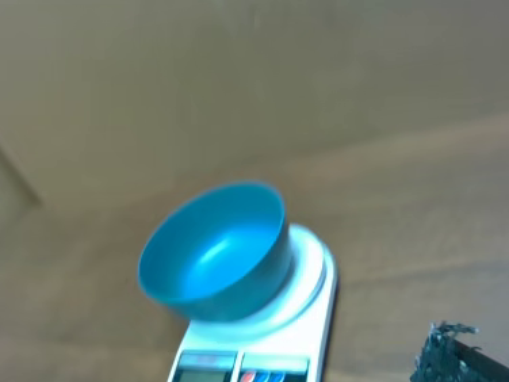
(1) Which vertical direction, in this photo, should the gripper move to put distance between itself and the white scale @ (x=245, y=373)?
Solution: Up
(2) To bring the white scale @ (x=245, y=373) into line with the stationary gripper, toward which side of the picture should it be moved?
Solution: Left
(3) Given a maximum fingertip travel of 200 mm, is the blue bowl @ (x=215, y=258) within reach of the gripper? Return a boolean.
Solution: False
